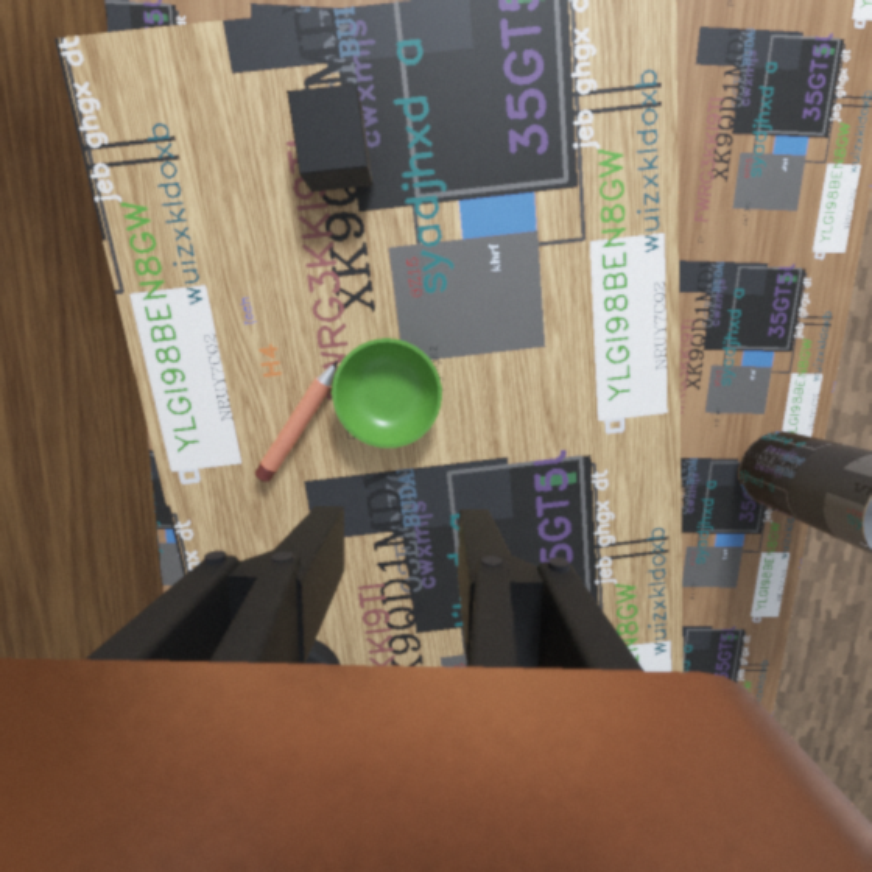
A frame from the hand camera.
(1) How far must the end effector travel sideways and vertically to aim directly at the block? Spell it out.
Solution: two inches left, eight inches up
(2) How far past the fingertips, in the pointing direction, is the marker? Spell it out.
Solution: nine inches
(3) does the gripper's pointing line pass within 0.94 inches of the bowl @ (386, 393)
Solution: no
